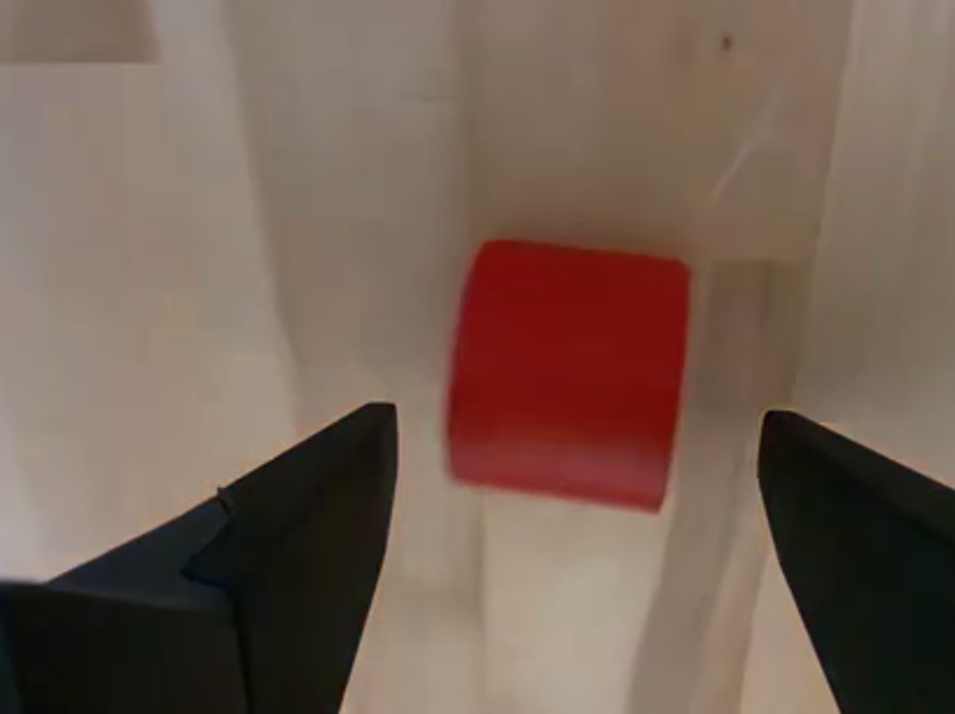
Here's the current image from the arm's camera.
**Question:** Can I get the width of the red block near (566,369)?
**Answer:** 0.030 m.

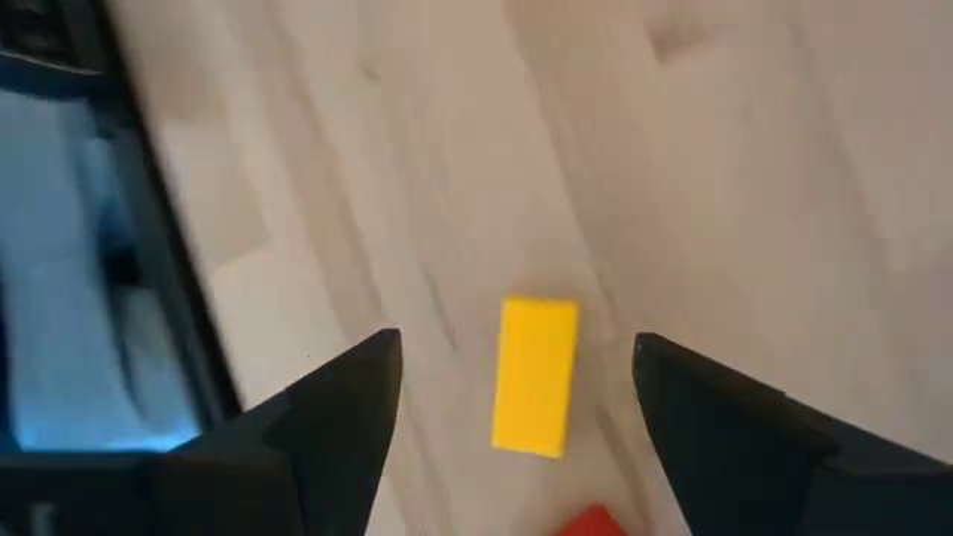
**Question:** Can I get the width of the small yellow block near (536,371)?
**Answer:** 0.030 m.

